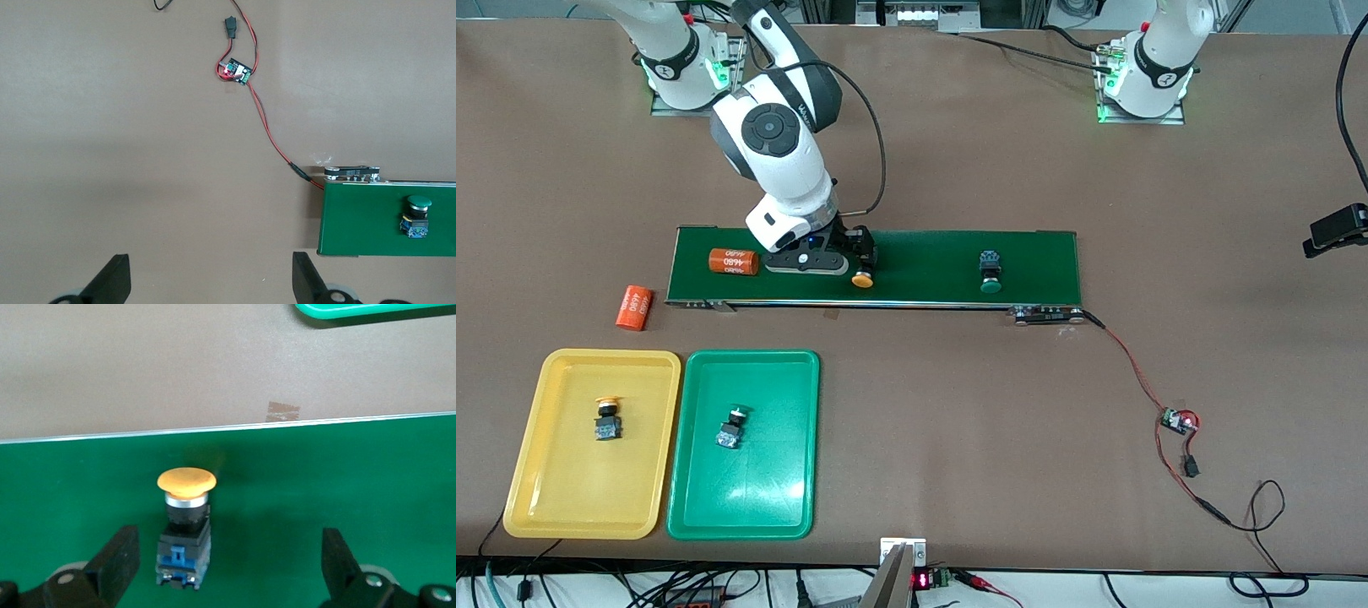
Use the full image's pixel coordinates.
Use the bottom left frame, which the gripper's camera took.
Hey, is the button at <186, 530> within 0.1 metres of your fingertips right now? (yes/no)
Yes.
